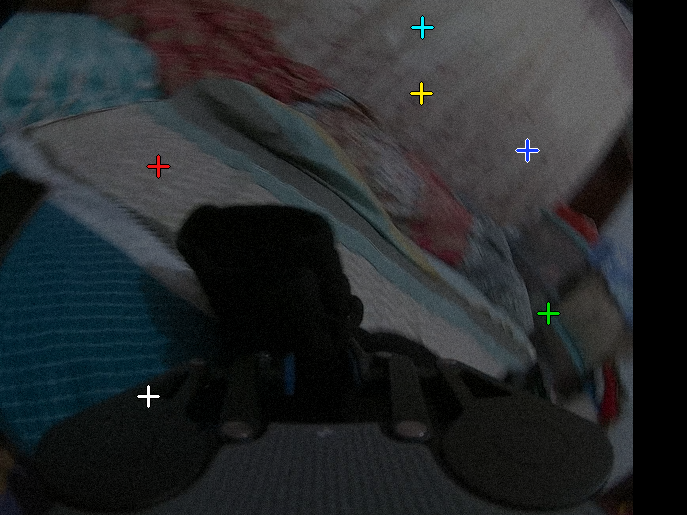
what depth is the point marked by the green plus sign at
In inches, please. approx. 39.8 inches
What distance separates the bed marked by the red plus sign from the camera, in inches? approx. 13.4 inches
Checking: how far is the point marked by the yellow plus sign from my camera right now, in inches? approx. 44.0 inches
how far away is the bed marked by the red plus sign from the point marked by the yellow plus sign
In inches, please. approx. 48.3 inches
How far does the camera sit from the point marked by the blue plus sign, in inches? approx. 47.7 inches
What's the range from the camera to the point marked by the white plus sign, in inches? approx. 2.7 inches
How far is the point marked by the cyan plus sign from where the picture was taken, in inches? approx. 36.4 inches
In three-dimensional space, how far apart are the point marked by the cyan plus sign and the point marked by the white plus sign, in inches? approx. 58.8 inches
